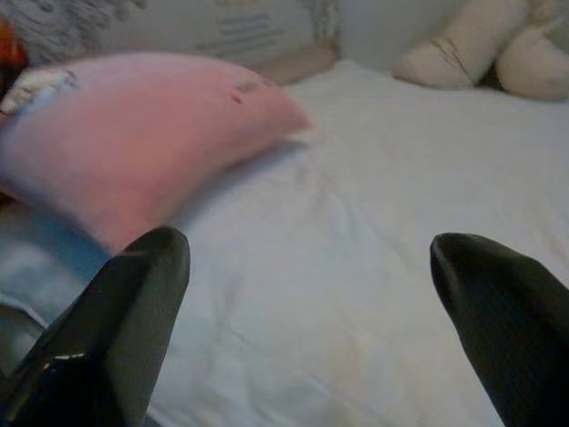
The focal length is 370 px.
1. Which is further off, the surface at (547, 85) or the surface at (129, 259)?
The surface at (547, 85)
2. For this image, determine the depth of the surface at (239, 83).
Approx. 477 mm
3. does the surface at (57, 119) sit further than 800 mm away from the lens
No
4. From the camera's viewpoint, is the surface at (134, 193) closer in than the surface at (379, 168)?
Yes
